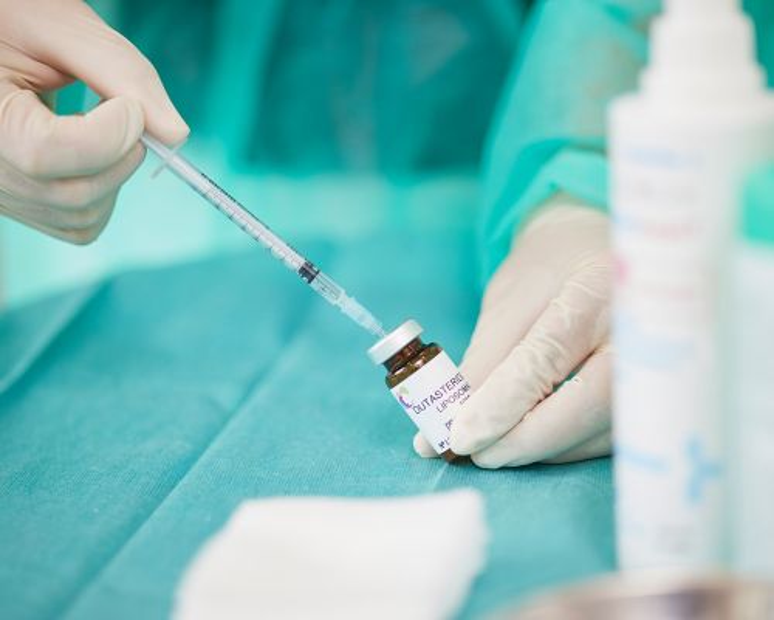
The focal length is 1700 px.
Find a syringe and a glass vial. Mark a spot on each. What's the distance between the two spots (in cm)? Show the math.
Syringe: pixel (265, 236), depth ≈ 66.5 cm
Glass vial: pixel (423, 383), depth ≈ 59.3 cm
Difference across the image ≈ 8.1 cm
Depth difference = 66.5 - 59.3 = 7.2 cm
Total distance = √(difference across the image² + depth difference²) = √(8.1² + 7.2²) = 10.8 cm
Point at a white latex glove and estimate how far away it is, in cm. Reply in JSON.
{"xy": [541, 347], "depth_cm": 61.2}
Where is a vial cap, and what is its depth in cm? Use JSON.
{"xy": [393, 341], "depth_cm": 59.0}
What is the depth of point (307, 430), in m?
0.665
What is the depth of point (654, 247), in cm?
48.1
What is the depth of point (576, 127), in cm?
69.1
